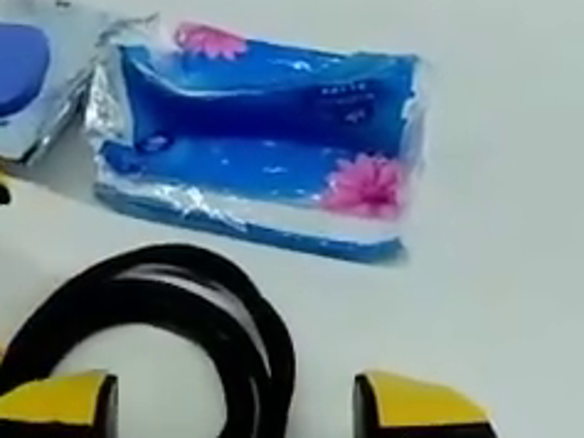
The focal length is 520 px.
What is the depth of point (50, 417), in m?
0.084
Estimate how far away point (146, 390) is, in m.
0.157
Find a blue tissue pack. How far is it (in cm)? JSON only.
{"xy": [282, 146], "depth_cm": 21.1}
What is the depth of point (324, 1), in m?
0.293
